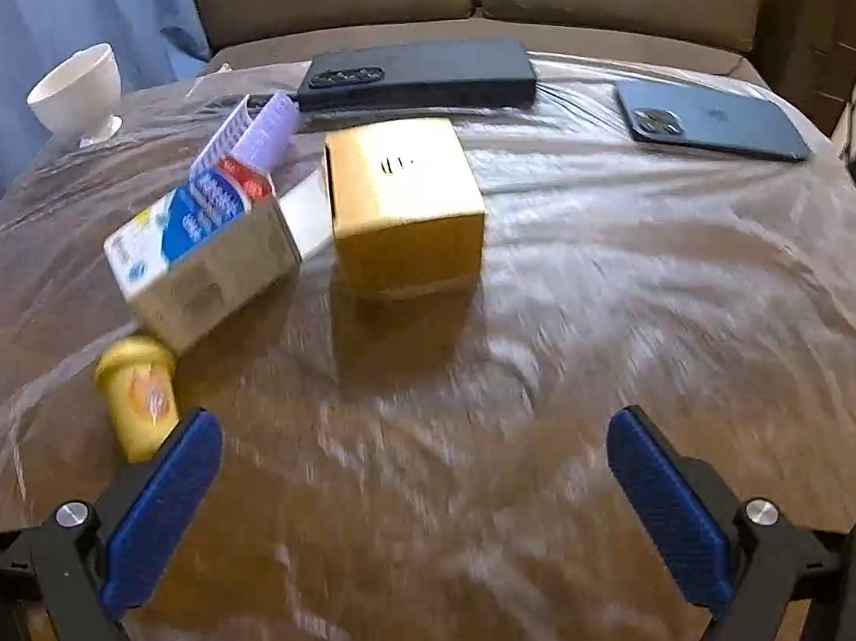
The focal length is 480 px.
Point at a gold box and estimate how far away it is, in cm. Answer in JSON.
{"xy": [404, 195], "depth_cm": 17.6}
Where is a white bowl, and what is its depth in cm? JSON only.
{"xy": [75, 101], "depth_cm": 28.5}
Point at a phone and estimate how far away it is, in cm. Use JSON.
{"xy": [682, 115], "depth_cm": 26.5}
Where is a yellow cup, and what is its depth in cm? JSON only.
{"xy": [134, 369], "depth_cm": 16.2}
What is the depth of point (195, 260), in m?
0.180
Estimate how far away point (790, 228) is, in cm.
20.2
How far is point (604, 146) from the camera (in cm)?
25.6
